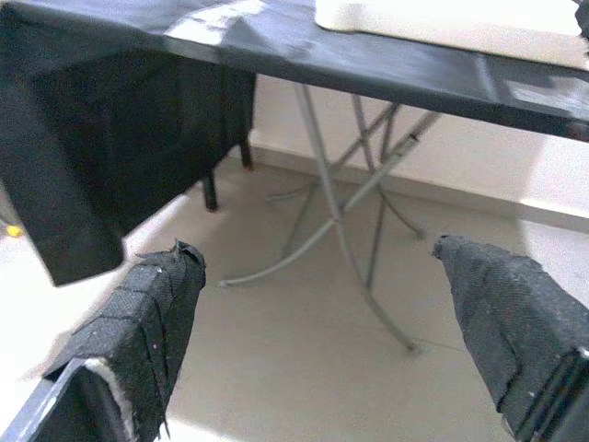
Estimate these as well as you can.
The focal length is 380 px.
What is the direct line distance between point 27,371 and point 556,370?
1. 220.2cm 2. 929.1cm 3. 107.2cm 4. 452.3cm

3. 107.2cm

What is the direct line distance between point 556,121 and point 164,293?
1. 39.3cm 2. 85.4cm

1. 39.3cm

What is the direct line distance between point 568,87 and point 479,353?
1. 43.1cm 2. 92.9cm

1. 43.1cm

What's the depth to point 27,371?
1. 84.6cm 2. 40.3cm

1. 84.6cm

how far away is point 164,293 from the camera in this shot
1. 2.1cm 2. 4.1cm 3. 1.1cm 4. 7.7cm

4. 7.7cm

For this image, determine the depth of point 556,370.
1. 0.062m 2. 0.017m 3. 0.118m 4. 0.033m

1. 0.062m

